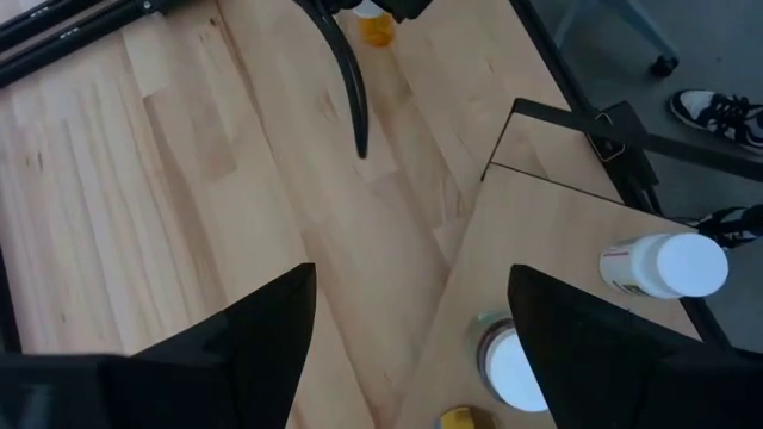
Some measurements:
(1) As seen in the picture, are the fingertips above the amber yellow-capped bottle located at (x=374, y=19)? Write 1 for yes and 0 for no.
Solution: 0.
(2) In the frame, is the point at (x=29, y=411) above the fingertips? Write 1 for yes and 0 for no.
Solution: 0.
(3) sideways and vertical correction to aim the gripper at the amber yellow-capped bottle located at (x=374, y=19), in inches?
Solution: 0.9 in to the left and 4.6 in up.
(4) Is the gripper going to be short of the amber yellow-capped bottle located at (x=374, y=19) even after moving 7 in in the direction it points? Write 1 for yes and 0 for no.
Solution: 1
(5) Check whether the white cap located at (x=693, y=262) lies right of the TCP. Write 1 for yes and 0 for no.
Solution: 1
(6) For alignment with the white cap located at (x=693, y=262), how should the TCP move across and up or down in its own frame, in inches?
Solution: Go 7.8 in to the right and 2.4 in down.
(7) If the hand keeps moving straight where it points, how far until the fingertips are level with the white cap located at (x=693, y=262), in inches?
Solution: Still 5.4 in.
